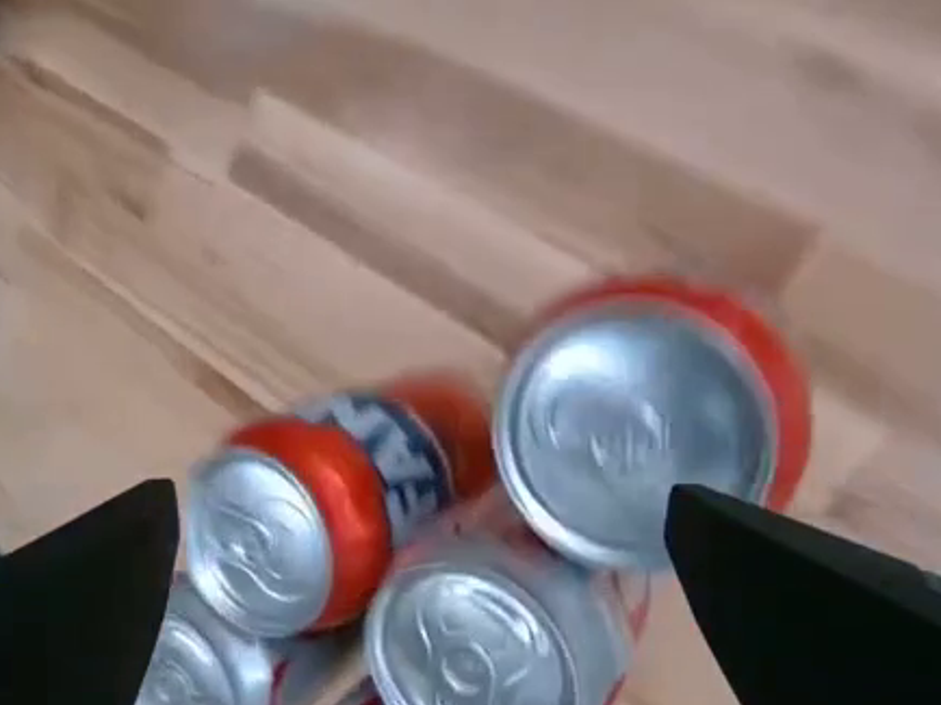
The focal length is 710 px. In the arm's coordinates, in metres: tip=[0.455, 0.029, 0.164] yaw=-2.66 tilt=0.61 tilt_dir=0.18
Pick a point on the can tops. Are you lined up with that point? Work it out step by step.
Can tops: at (653, 421)
Spot straight below the gripper: (547, 444)
Error right in the picture ~ 0.021 m
Error up in the picture ~ 0.007 m
Picture right, in the arm's axes = (cos(yaw), sin(yaw)) = (cos(-2.66), sin(-2.66)) = (-0.886, -0.463)
Picture up, in the arm's axes = (-sin(yaw), cos(yaw)) = (0.463, -0.886)
Move = error right * picture right + error up * picture up = 0.021 * (-0.886, -0.463) + 0.007 * (0.463, -0.886) = (-0.015, -0.016) m
New position = tip + move = (0.455, 0.029) + (-0.015, -0.016) = (0.440, 0.013) m
Length of the move = sqrt((-0.015)**2 + (-0.016)**2) = 0.022 m
Lined up (within 0.02 m)? 0.022 >= 0.02, so no
